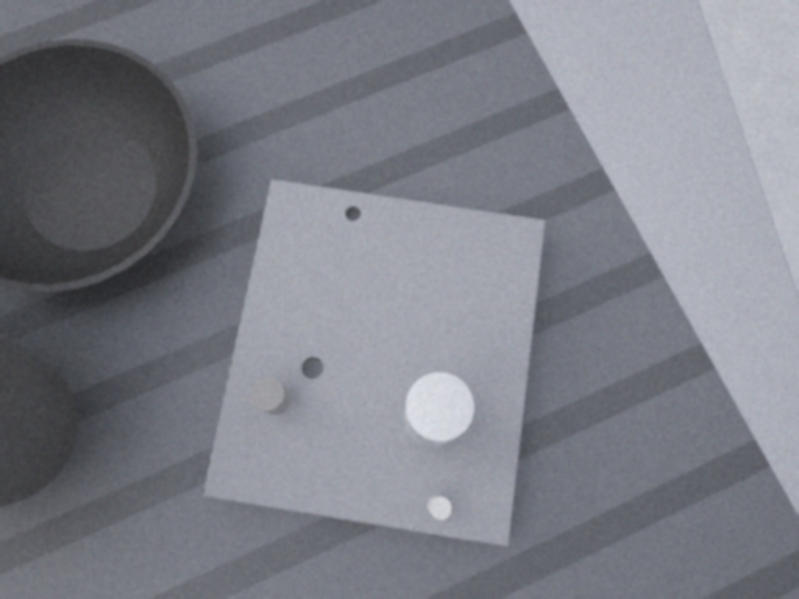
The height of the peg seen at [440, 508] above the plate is 2.1 centimeters.
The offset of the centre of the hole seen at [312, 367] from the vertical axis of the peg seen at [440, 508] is 7.1 centimeters.
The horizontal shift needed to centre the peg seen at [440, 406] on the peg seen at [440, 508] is 3.1 centimeters.
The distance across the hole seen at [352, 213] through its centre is 0.7 centimeters.
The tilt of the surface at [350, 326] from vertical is 90 degrees.
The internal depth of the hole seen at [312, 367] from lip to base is 0.8 centimeters.
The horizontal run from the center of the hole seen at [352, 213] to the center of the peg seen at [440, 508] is 12.1 centimeters.
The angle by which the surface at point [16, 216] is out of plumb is 56 degrees.
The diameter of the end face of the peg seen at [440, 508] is 0.7 centimeters.
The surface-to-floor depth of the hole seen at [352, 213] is 0.8 centimeters.
